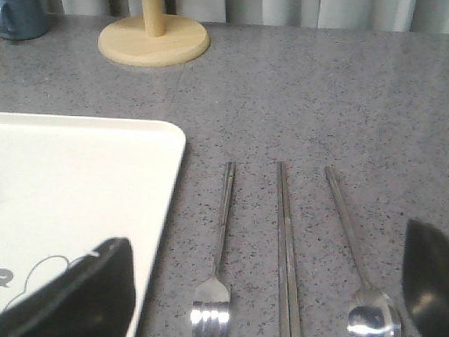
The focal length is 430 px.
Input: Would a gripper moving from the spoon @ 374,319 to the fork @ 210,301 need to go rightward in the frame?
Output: no
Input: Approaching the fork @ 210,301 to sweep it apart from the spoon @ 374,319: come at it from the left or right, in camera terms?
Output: right
